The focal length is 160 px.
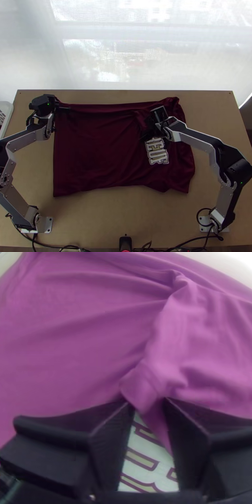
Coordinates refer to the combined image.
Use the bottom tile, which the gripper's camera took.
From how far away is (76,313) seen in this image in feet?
0.491

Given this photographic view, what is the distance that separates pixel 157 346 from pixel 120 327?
0.041m

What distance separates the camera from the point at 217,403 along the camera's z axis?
0.332ft

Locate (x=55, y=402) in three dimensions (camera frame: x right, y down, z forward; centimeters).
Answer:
(-6.1, 2.2, 12.8)

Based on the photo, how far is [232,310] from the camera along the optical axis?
114mm

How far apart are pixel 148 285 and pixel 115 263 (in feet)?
0.201

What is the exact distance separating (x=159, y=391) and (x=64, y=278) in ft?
0.613

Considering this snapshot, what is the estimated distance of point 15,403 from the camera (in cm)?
13.5

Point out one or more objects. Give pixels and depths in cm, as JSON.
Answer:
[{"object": "t-shirt", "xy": [160, 373], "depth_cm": 10.4}]

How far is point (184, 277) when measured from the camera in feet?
0.412

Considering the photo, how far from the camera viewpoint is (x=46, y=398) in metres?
0.131

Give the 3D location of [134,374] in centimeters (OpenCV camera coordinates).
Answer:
(0.6, -0.2, 11.1)

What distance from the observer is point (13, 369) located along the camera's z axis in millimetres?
147

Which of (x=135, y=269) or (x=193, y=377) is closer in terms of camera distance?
(x=193, y=377)

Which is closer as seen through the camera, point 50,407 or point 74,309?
point 50,407

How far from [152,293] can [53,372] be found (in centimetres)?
11.8

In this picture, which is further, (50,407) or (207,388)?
(50,407)

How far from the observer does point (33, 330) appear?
15.6 centimetres
